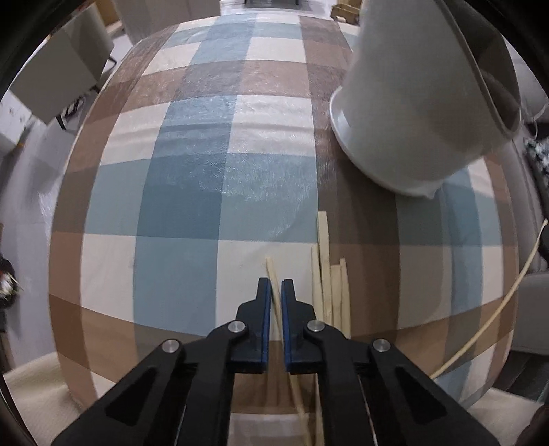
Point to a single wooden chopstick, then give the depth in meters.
(x=271, y=270), 0.124 meters
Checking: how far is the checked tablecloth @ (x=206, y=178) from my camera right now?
0.132 meters
